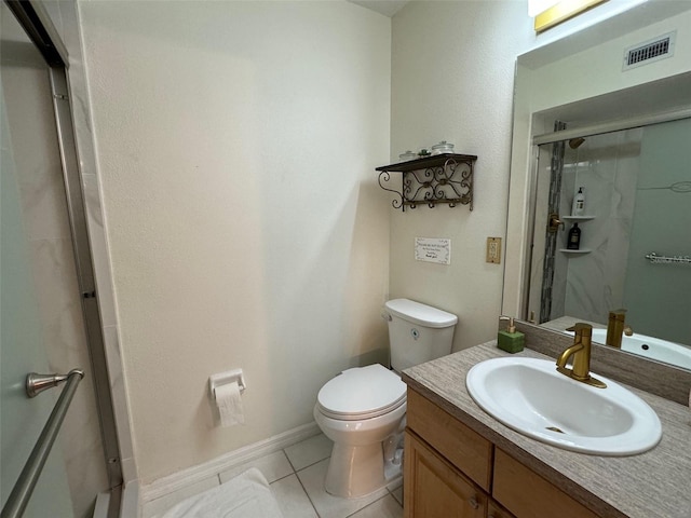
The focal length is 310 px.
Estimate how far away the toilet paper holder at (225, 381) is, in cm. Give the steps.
Opposite edges: (208, 387), (244, 380)
Physical span ≈ 18.8 cm
Span in pixels = √((244 - 208)² + (387 - 380)²) = 37 px
Distance = focal length · physical span / span in pixels = 310 · 18.8 / 37 = 157.5 cm
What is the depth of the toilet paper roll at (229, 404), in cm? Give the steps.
Opposite edges: (227, 383), (230, 426)
Physical span ≈ 21.3 cm
Span in pixels = √((230 - 227)² + (426 - 383)²) = 43 px
Distance = focal length · physical span / span in pixels = 310 · 21.3 / 43 = 153.6 cm
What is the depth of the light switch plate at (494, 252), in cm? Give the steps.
Opposite edges: (494, 237), (493, 264)
Physical span ≈ 11.9 cm
Span in pixels = √((494 - 493)² + (264 - 237)²) = 27 px
Distance = focal length · physical span / span in pixels = 310 · 11.9 / 27 = 136.6 cm
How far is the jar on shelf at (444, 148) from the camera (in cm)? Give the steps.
Opposite edges: (431, 148), (454, 146)
Physical span ≈ 10.8 cm
Span in pixels = √((454 - 431)² + (148 - 146)²) = 23 px
Distance = focal length · physical span / span in pixels = 310 · 10.8 / 23 = 145.6 cm
